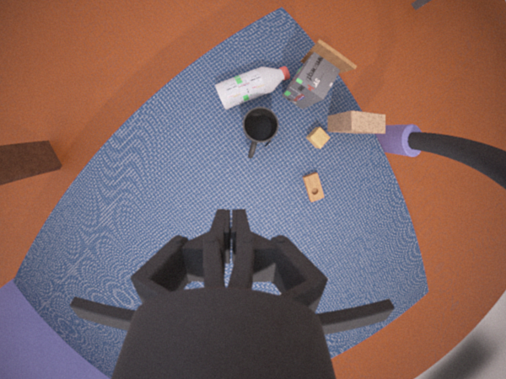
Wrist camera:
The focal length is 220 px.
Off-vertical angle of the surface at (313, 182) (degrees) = 90
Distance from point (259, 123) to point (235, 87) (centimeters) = 10.5
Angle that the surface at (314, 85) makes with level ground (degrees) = 1
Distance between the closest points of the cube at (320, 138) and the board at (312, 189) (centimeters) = 5.8
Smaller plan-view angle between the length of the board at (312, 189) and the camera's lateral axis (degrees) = 70
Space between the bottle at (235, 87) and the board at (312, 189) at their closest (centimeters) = 21.0
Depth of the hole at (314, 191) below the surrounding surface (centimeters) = 1.1
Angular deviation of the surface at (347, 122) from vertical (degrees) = 0
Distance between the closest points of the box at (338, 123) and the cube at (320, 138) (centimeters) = 1.5
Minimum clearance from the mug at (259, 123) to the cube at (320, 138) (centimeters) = 8.2
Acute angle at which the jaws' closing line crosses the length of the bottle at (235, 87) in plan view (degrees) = 22
